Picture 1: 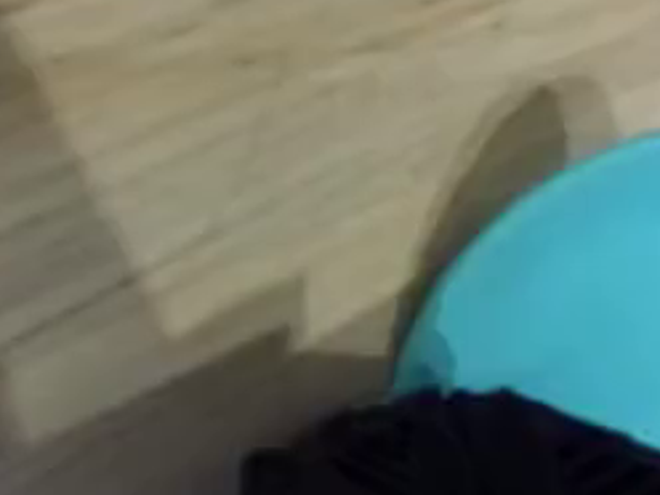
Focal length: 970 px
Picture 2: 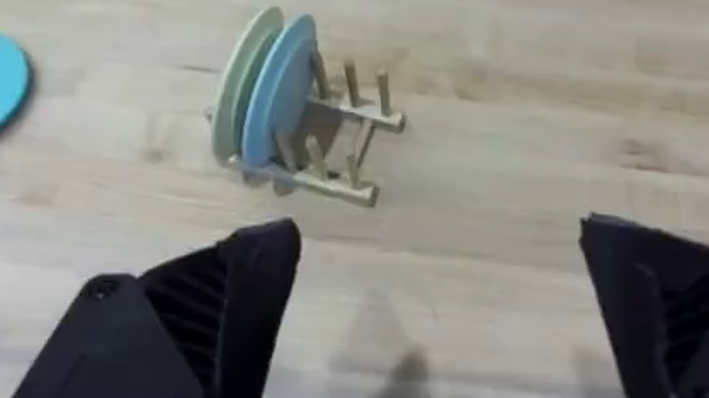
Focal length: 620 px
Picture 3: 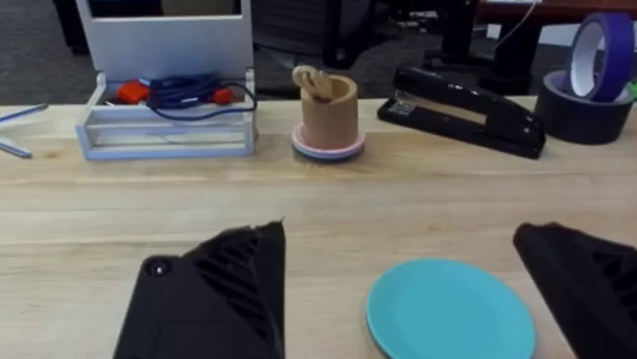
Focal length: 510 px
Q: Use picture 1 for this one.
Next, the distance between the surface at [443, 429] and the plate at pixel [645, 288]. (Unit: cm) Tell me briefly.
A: It comes to 6 cm.
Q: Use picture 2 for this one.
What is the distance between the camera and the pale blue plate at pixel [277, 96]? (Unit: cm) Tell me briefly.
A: It's 40 cm away.
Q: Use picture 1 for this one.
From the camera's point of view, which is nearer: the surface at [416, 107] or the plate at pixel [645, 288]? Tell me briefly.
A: That would be the surface at [416, 107].
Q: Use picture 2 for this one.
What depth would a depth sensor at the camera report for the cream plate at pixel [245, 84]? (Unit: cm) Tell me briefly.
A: That's 41 cm.
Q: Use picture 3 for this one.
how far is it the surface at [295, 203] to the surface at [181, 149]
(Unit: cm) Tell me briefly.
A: My estimate is 15 cm.
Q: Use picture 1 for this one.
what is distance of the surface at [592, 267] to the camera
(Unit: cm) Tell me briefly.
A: Its depth is about 20 cm.
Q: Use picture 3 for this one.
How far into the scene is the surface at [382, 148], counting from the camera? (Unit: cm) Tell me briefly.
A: Depth: 57 cm.
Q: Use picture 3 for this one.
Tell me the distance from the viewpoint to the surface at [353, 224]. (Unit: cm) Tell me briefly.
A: Depth: 46 cm.
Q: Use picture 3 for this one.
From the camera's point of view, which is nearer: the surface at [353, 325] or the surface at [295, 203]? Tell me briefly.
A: The surface at [353, 325] is the nearer one.
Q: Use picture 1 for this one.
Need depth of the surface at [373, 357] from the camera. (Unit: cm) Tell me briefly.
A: It's about 19 cm away.
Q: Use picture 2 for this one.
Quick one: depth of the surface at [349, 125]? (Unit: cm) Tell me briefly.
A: That's 50 cm.
